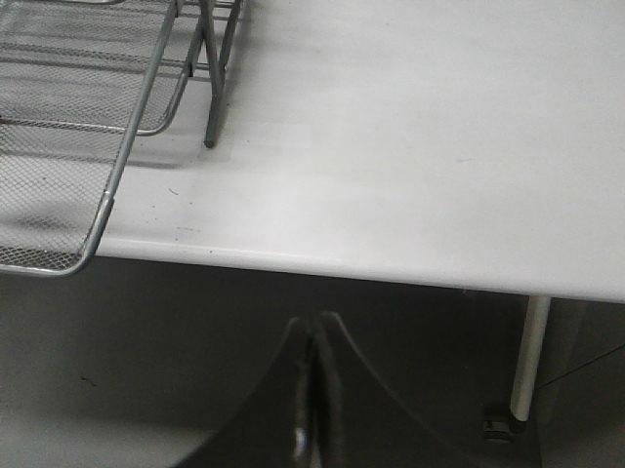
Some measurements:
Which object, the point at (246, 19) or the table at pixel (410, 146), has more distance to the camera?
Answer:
The point at (246, 19)
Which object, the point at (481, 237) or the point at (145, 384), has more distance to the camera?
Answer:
The point at (145, 384)
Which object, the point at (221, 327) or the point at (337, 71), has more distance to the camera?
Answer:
The point at (221, 327)
